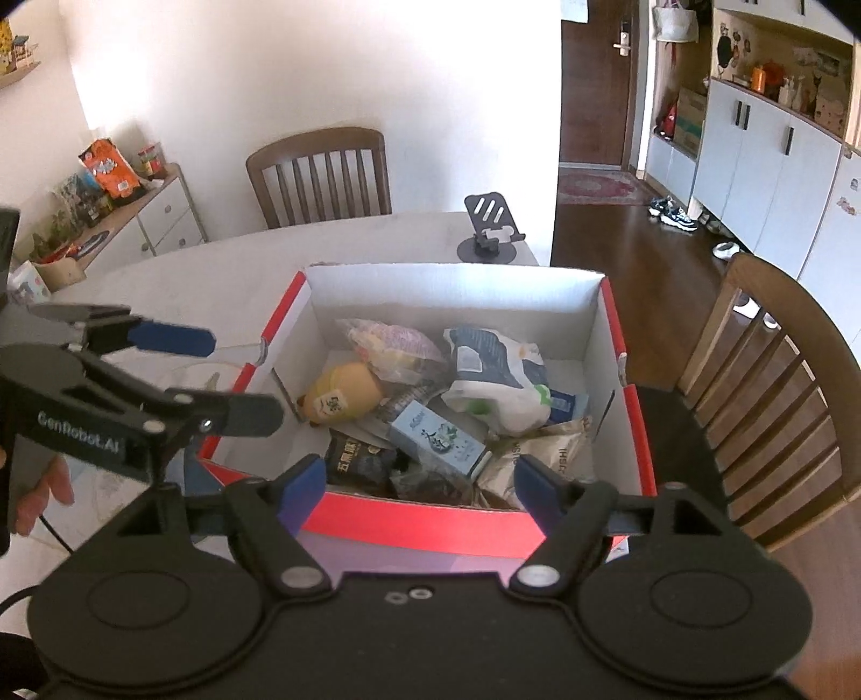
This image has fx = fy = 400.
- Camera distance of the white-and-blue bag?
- 304 millimetres
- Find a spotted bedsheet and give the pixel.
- not found
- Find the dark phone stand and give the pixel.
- <487, 237>
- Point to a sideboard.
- <135, 216>
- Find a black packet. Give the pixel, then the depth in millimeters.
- <361, 458>, 303 millimetres
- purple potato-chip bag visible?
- nope
